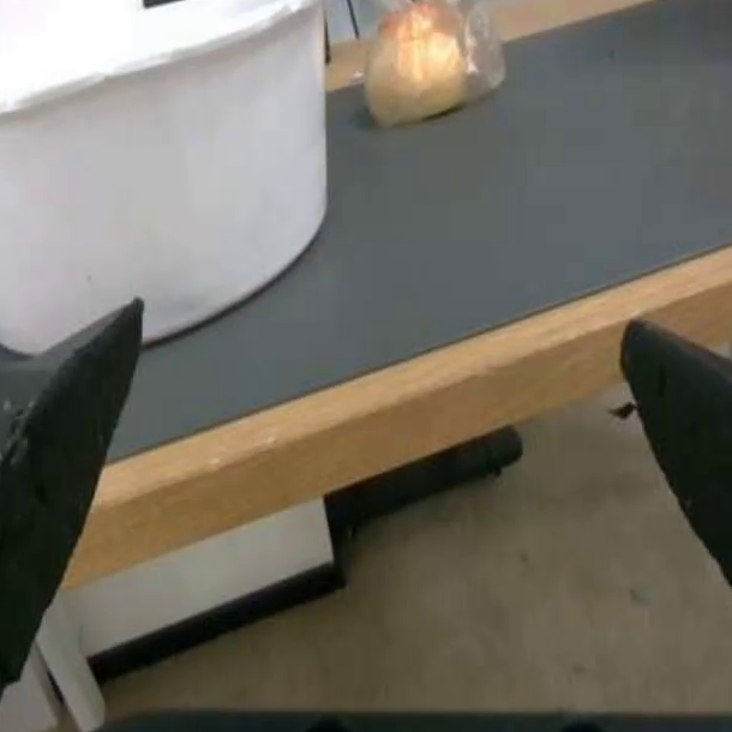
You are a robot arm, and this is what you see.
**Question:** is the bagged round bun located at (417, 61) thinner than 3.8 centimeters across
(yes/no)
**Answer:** No.

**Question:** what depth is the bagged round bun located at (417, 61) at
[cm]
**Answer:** About 42.1 centimeters.

